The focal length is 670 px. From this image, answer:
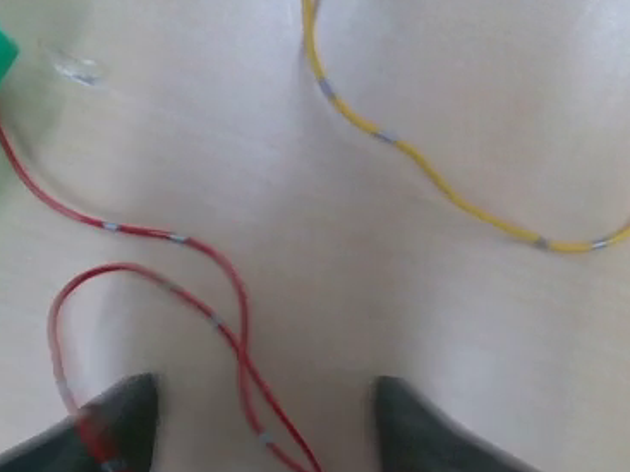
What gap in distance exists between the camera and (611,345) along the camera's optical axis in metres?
0.151

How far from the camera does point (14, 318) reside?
146 millimetres

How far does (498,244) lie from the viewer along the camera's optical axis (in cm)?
14.8

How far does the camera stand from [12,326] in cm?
14.6

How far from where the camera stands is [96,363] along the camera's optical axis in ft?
0.484

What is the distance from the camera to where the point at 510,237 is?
0.148 metres

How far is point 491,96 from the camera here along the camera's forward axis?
0.146 m

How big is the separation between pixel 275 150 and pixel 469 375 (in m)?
0.066

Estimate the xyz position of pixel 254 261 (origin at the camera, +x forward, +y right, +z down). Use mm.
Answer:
(147, -13, 6)

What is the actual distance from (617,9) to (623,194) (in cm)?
3.8

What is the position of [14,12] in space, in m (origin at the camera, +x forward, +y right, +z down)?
(0.141, -0.062, -0.046)

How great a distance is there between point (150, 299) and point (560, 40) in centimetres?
10.2

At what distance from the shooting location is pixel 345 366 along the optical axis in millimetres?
149

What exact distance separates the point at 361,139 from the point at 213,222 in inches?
1.42

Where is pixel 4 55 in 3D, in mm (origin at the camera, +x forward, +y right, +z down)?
(115, -52, -30)

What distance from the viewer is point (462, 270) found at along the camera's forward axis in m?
0.148

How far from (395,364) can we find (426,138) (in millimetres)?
50
